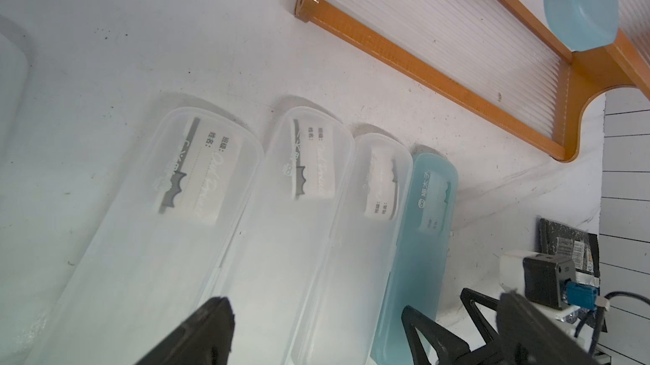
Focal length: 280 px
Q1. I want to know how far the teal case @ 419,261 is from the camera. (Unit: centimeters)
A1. 31.5 cm

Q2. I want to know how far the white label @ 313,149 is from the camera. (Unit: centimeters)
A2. 26.6 cm

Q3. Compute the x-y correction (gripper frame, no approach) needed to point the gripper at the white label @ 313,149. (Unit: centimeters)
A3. left: 3.7 cm / down: 3.5 cm

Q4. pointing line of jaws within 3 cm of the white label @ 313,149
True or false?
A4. false

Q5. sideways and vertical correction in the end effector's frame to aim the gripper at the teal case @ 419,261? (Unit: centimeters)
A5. right: 7.5 cm / down: 16.2 cm

